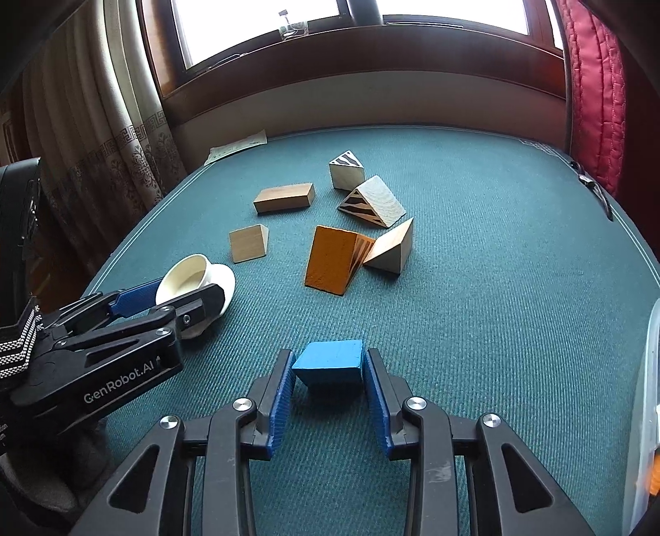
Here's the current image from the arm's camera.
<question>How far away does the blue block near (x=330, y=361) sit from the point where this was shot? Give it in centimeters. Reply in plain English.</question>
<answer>The camera is 10.9cm from the blue block near (x=330, y=361).</answer>
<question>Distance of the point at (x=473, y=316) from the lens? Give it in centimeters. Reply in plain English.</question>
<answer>The camera is 13.2cm from the point at (x=473, y=316).</answer>
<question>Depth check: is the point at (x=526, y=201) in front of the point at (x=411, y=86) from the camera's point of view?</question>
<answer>yes</answer>
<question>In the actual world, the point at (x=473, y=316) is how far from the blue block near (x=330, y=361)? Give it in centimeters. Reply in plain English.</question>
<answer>About 8.8cm apart.</answer>
